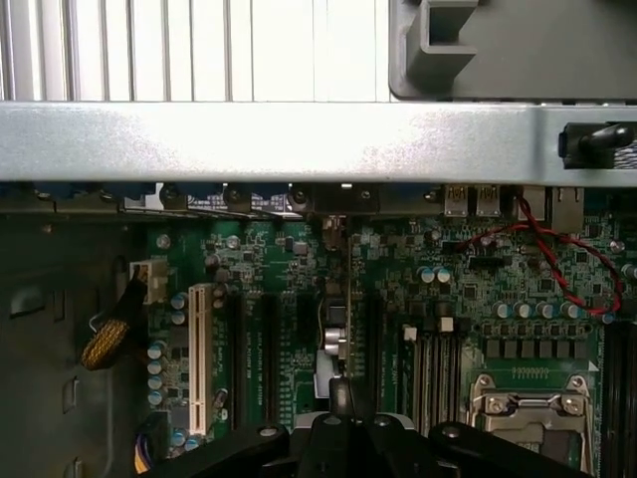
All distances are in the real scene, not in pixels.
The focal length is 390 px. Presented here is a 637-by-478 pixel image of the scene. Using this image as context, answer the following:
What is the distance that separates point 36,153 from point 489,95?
0.24 m

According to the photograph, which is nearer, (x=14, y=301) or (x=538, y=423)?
(x=14, y=301)

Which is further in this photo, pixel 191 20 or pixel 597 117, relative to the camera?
pixel 191 20

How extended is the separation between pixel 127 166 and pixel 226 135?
2.2cm

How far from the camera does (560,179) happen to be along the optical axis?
0.08 meters

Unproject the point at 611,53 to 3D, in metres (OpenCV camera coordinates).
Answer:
(0.181, -0.117, 0.239)

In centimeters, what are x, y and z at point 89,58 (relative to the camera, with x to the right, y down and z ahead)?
(-14.6, -11.9, 24.8)

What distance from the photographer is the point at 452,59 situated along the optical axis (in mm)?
211

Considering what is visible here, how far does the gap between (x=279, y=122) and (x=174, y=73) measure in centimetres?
20.3

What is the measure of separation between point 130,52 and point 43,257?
15.6cm

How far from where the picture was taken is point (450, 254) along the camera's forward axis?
0.23 metres

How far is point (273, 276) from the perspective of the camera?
0.769 ft

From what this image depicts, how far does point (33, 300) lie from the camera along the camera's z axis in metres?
0.15

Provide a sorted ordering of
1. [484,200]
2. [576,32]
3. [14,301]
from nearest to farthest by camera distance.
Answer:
[14,301]
[484,200]
[576,32]

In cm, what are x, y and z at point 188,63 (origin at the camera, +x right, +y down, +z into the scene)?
(-8.2, -11.4, 24.6)

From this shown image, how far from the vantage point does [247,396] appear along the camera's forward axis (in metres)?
0.24

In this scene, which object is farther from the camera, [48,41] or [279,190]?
[48,41]

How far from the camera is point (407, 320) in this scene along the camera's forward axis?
234 mm

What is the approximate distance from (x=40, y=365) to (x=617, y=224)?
307 millimetres

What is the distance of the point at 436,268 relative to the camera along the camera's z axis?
0.23m

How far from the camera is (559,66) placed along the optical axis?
240 mm

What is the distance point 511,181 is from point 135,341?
0.718ft

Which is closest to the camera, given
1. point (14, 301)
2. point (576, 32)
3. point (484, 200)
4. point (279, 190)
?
point (279, 190)
